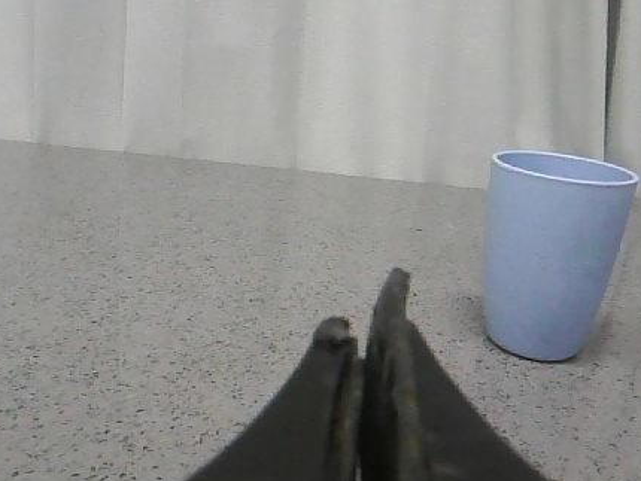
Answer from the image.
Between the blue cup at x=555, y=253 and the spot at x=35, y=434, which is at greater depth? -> the blue cup at x=555, y=253
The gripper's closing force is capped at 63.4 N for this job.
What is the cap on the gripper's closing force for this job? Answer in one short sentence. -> The closing force is capped at 63.4 N.
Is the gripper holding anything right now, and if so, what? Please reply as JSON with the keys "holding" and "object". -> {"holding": false, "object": null}
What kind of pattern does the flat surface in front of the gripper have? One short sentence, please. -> The surface is grey with a fine pattern of dark speckles.
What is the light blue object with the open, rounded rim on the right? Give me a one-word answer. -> Cup
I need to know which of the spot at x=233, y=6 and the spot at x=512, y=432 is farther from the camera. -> the spot at x=233, y=6
